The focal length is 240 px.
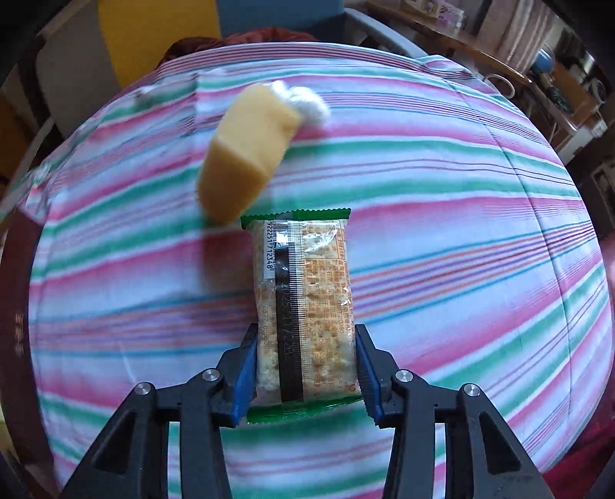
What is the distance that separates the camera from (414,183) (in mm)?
155

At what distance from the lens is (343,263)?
0.389 ft

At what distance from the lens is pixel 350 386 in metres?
0.096

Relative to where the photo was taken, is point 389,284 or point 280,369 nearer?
point 280,369

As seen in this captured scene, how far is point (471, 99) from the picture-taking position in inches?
8.21

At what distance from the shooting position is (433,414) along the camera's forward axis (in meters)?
0.056

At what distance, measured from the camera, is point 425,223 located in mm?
145

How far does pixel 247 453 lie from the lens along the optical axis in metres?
0.101

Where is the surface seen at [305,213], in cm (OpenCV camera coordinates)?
(0.0, -3.0, 12.5)

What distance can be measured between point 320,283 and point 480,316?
11.4 centimetres

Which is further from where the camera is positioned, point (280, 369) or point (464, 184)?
point (464, 184)

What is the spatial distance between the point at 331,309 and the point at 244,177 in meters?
0.077

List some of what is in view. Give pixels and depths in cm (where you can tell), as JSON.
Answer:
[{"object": "white ball", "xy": [304, 102], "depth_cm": 14.2}, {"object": "smooth yellow sponge block", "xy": [246, 161]}, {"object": "green-edged cracker packet", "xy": [304, 307], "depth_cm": 10.6}]

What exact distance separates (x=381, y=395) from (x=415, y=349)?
6.2 centimetres

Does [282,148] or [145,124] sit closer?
[282,148]

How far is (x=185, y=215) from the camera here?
14.6cm

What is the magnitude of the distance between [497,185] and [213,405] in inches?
10.48

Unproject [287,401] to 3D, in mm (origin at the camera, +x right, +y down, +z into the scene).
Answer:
(-8, 59, 93)
